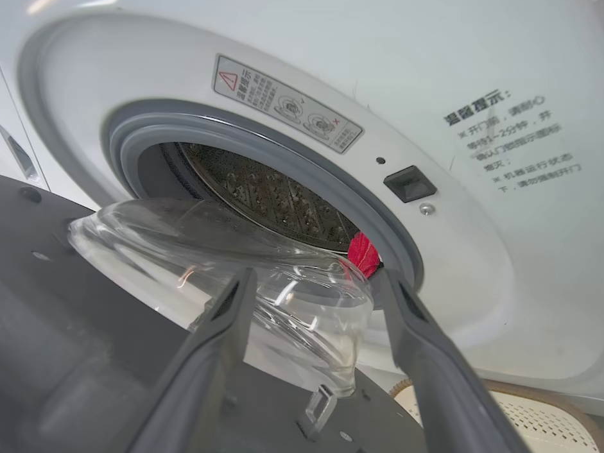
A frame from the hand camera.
Tell me the distance from the viewpoint to point (339, 75). Measure in m. A rough figure will do. Reply in plain English.
Maybe 0.12 metres.
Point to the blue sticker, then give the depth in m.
I can't find the blue sticker in this picture.
